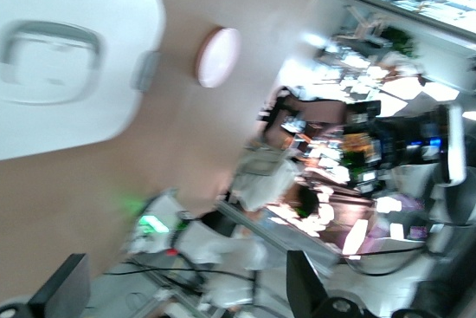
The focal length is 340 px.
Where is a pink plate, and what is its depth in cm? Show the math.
Pixel: (217, 55)
Edge pixels: (203, 87), (229, 27)
Apparent size = √((229 − 203)² + (87 − 27)²) = 65 px
Physical size ≈ 18.5 cm
Depth = focal length × physical size ÷ apparent size = 340 × 18.5 ÷ 65 = 96.8 cm
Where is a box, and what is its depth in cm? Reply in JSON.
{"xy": [28, 68], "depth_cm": 35.1}
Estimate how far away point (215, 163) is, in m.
1.45
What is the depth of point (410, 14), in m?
1.25
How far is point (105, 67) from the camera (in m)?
0.46
